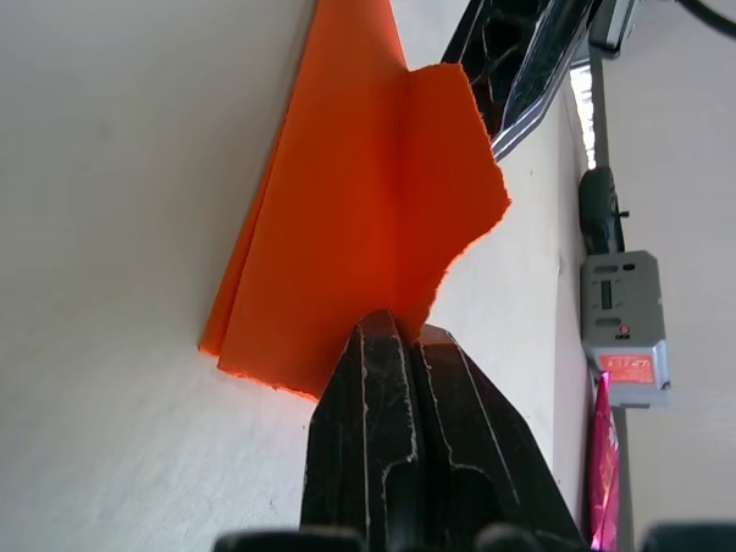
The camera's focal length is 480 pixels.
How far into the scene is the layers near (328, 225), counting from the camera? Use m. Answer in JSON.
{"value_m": 0.105}
